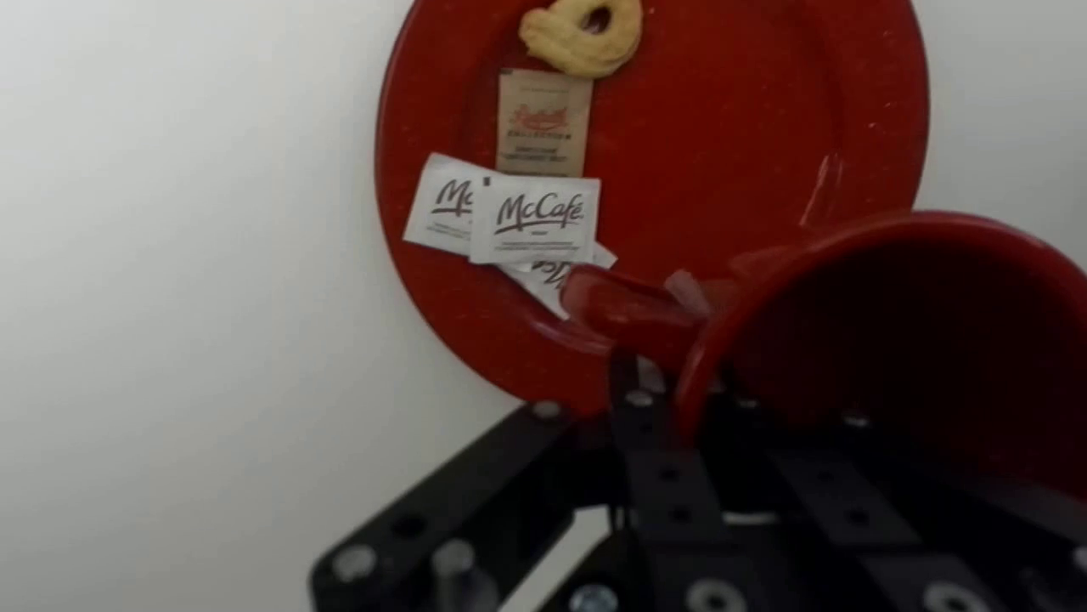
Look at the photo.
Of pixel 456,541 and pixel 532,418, pixel 532,418 is lower.
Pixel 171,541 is 0.00 m above the table.
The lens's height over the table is 0.31 m.
